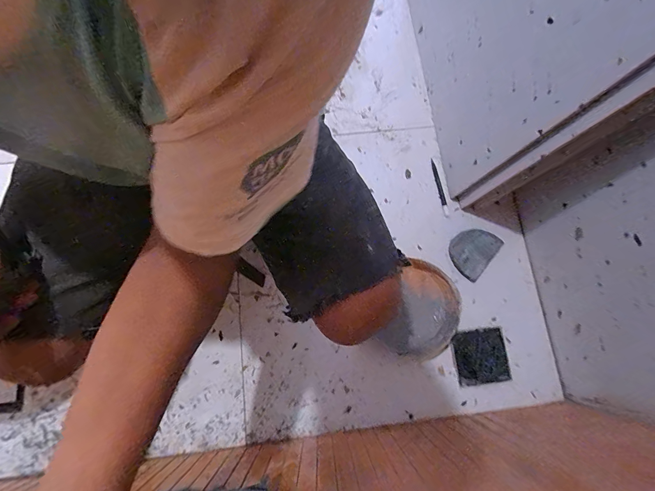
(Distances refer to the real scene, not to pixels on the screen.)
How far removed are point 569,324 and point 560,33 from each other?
0.51m

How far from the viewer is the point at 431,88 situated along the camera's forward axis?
834mm

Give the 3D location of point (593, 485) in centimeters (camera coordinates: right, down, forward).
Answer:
(43.3, 39.1, 53.3)

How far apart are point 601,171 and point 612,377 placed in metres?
0.34

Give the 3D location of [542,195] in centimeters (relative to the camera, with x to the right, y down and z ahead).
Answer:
(44.1, -10.2, 67.0)

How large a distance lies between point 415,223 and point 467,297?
0.646ft

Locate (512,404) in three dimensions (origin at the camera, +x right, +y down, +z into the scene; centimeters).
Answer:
(36.9, 31.8, 65.4)

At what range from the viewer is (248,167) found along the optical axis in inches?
8.16

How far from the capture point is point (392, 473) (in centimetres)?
59.6

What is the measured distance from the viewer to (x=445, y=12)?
78.2cm

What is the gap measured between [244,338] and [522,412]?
22.38 inches

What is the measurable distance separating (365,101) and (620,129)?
532 millimetres

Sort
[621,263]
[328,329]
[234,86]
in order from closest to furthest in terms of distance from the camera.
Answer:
[234,86]
[328,329]
[621,263]

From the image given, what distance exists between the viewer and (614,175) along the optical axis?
516mm

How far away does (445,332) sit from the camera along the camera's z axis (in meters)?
0.65

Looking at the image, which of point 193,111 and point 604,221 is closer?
point 193,111

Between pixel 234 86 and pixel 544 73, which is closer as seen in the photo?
pixel 234 86

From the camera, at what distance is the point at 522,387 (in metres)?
0.66

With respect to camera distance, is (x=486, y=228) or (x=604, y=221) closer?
(x=604, y=221)

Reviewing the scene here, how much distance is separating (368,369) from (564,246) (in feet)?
1.47

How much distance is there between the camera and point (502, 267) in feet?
2.35

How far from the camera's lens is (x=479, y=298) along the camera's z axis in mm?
694

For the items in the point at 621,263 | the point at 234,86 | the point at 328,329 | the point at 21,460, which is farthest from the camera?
the point at 21,460
